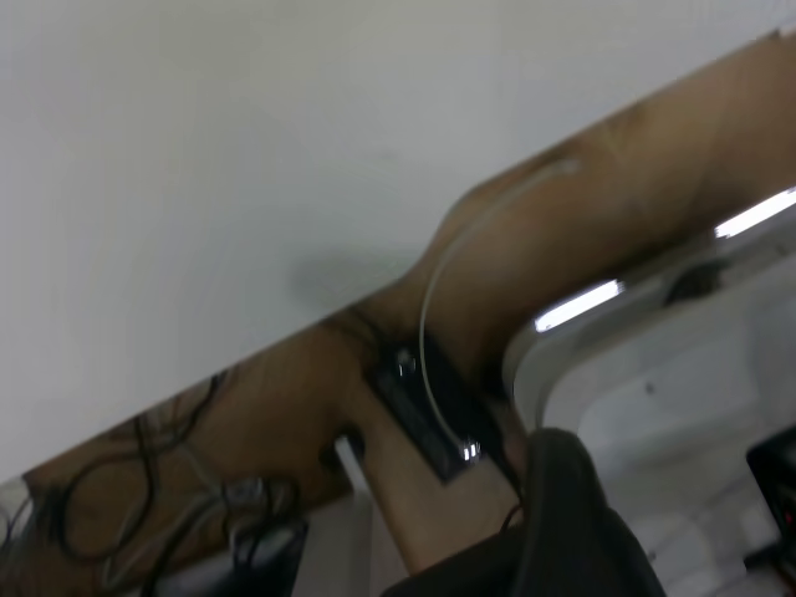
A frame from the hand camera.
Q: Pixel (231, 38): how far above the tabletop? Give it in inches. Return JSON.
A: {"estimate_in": 0.0}
